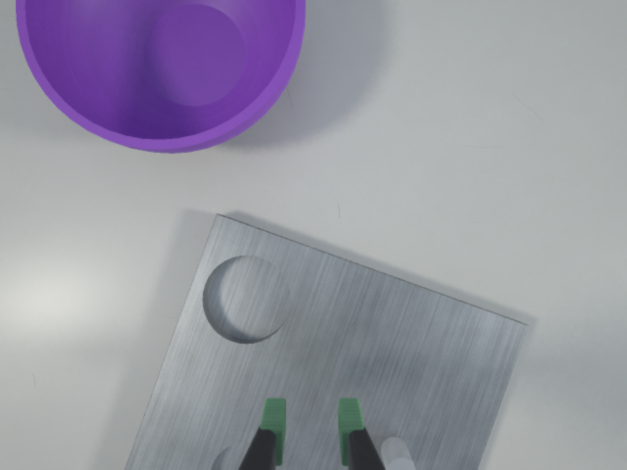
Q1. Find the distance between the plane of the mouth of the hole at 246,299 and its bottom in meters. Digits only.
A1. 0.009

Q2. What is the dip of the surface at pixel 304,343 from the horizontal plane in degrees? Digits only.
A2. 0

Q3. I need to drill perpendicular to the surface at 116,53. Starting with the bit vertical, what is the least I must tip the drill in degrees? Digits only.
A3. 37

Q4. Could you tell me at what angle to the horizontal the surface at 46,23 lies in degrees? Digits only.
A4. 79

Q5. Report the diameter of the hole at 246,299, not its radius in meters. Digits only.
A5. 0.051

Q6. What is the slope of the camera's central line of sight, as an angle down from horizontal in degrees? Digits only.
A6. 89

